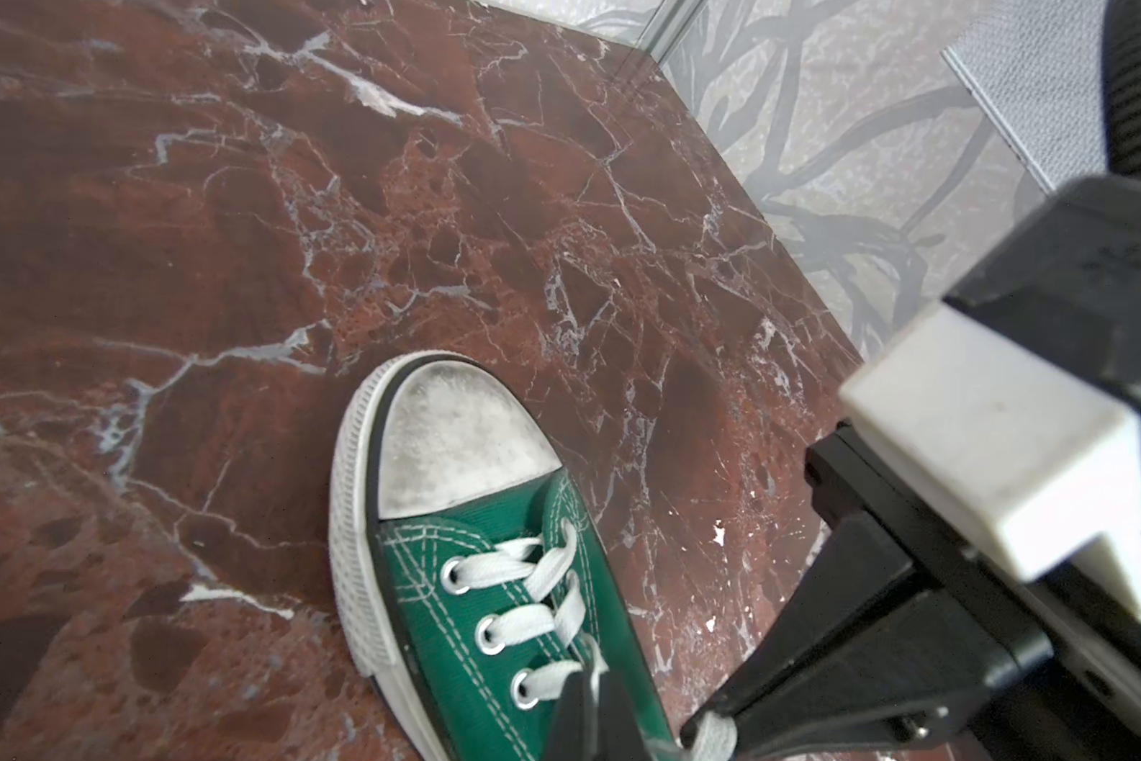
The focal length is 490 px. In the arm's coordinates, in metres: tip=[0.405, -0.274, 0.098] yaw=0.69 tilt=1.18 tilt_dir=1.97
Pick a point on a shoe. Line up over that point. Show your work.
Shoe: pixel (476, 591)
Spot straight below the gripper: (484, 728)
Gap right in the image ≈ -0.009 m
Gap up in the image ≈ 0.030 m
Image right, in the arm's axes = (cos(yaw), sin(yaw)) = (cos(0.69), sin(0.69)) = (0.771, 0.637)
Image up, in the arm's axes = (-sin(yaw), cos(yaw)) = (-0.637, 0.771)
Move = gap right × image right + gap up × image up = -0.009 × (0.771, 0.637) + 0.030 × (-0.637, 0.771) = (-0.026, 0.017) m
New position = tip + move = (0.405, -0.274) + (-0.026, 0.017) = (0.379, -0.257) m
Length of the move = √((-0.026)² + 0.017²) = 0.031 m
Lined up before moving (within 0.02 m)? 0.031 ≥ 0.02, so no
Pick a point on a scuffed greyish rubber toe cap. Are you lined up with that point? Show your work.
Scuffed greyish rubber toe cap: pixel (466, 444)
Spot straight below the gripper: (484, 728)
Gap right in the image ≈ -0.019 m
Gap up in the image ≈ 0.071 m
Image right, in the arm's axes = (cos(yaw), sin(yaw)) = (cos(0.69), sin(0.69)) = (0.771, 0.637)
Image up, in the arm's axes = (-sin(yaw), cos(yaw)) = (-0.637, 0.771)
Move = gap right × image right + gap up × image up = -0.019 × (0.771, 0.637) + 0.071 × (-0.637, 0.771) = (-0.060, 0.043) m
New position = tip + move = (0.405, -0.274) + (-0.060, 0.043) = (0.345, -0.231) m
Length of the move = √((-0.060)² + 0.043²) = 0.074 m
Lined up (within 0.02 m)? 0.074 ≥ 0.02, so no
